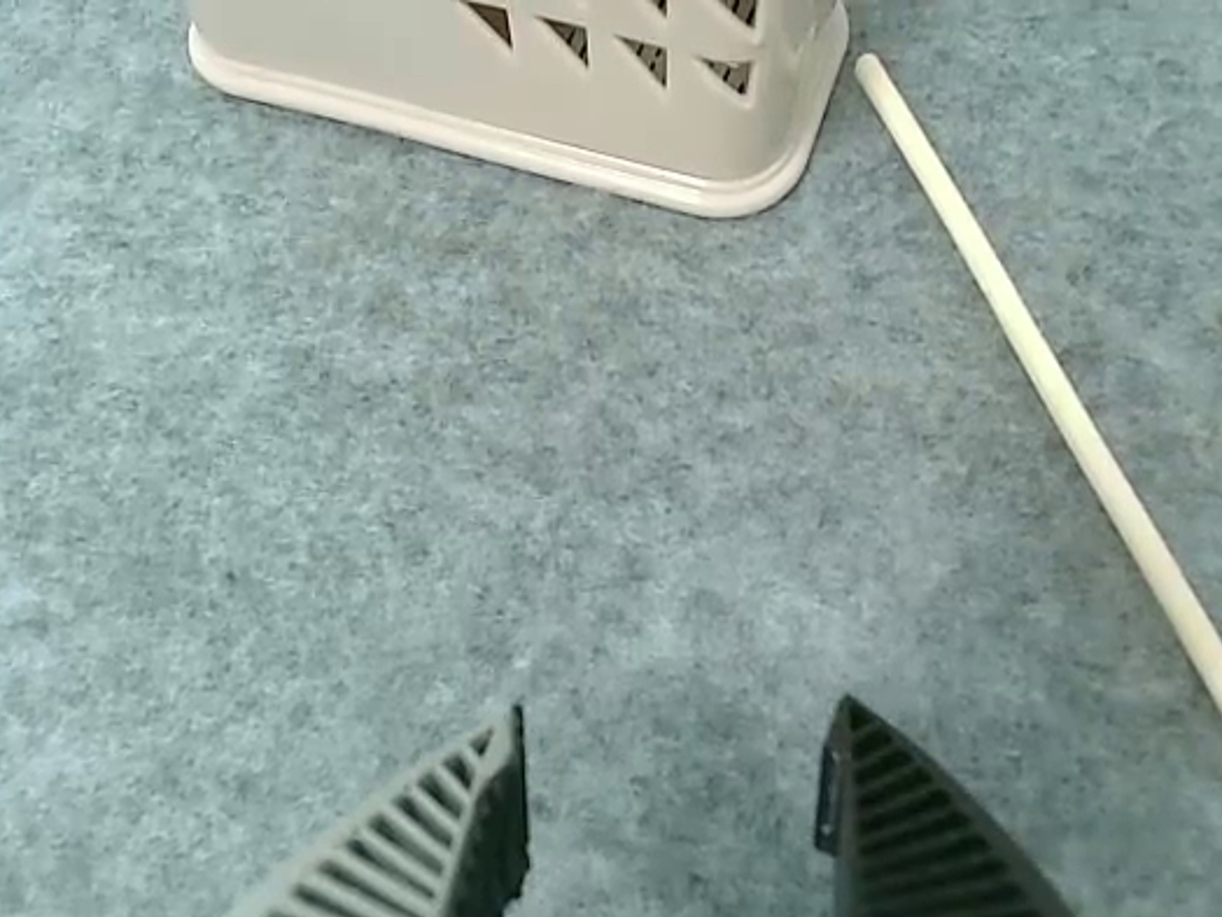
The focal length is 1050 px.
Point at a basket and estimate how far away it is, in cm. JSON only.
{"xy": [530, 103], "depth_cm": 22.3}
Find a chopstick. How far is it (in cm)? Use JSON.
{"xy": [1115, 491], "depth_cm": 20.0}
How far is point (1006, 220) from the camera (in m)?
0.227
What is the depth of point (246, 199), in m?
0.234
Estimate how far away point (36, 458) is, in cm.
21.1
